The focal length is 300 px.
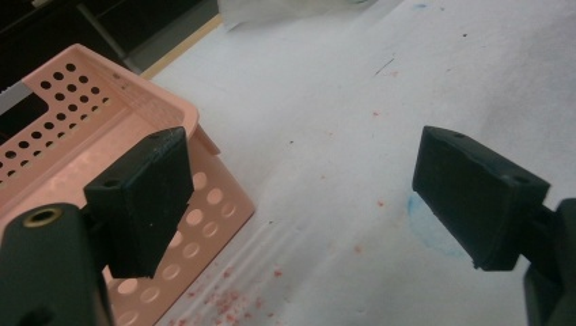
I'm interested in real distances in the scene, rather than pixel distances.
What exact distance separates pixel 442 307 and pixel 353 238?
0.164 feet

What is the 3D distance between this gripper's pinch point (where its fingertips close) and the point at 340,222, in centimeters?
7.4

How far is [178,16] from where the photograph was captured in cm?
158.9

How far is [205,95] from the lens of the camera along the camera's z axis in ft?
1.020

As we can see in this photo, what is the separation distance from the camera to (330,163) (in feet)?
0.640

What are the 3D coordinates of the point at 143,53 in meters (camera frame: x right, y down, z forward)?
(-0.753, -0.570, 1.520)

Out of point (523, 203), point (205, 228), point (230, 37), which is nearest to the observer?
point (523, 203)

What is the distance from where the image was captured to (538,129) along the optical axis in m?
0.158

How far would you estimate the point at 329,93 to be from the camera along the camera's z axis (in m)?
0.240

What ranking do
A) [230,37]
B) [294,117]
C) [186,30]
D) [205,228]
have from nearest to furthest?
1. [205,228]
2. [294,117]
3. [230,37]
4. [186,30]

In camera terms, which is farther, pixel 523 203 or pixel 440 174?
pixel 440 174

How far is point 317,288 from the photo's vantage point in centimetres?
14.9

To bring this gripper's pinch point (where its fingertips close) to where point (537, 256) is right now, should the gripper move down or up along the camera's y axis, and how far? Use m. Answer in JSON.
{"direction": "down", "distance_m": 0.025}

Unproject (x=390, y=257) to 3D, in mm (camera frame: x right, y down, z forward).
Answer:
(50, 46, 145)

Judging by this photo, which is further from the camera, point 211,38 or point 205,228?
point 211,38

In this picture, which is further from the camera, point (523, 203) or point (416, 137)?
point (416, 137)

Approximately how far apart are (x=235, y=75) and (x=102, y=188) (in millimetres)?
268

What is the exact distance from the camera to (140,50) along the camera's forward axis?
151.0 cm

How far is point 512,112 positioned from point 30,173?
438 mm

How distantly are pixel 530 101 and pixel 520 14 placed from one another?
0.301 ft

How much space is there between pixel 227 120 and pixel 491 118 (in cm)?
19.9

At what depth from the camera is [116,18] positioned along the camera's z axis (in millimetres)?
1376

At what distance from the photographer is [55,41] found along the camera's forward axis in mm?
1226

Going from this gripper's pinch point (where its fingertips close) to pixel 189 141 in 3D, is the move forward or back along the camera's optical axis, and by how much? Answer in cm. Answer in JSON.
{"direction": "forward", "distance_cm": 2.7}

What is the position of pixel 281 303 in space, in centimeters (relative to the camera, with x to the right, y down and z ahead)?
(-0.3, 7.2, 15.1)

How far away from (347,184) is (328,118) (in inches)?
2.44

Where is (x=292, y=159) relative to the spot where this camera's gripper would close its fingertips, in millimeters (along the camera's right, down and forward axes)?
(-2, 2, 102)
